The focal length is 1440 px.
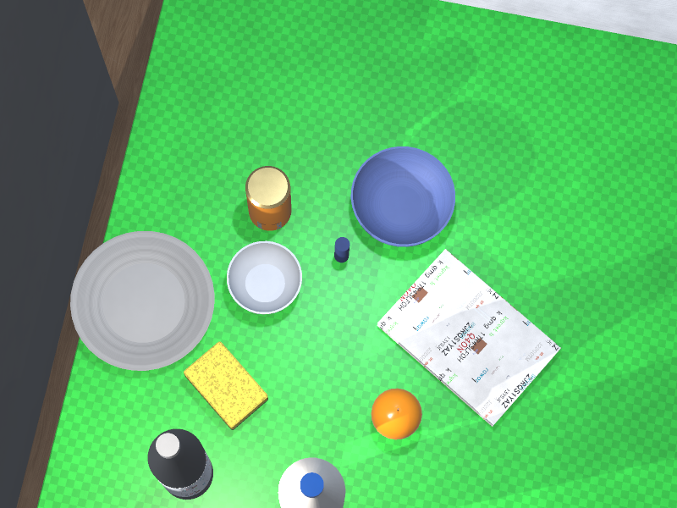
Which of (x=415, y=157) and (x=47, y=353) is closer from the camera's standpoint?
(x=415, y=157)

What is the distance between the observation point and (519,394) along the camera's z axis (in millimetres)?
2128

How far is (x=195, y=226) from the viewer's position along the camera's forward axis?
220.6 cm

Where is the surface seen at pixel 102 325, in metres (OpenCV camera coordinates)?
(-0.354, 0.107, 2.154)

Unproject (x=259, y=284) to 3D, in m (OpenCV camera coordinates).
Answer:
(-0.120, 0.047, 2.179)

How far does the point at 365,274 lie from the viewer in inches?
86.22

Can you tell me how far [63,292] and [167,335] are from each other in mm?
853

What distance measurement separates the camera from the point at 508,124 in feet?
7.413

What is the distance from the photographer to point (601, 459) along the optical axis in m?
2.121

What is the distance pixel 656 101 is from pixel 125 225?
857 mm

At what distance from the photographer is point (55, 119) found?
8.555 ft

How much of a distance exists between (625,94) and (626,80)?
0.076 ft

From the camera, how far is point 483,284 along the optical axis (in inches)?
85.53

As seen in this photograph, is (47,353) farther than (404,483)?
Yes

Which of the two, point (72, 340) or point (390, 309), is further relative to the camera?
point (72, 340)

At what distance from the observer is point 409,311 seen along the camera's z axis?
2159mm

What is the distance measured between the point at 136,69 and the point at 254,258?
1102 mm
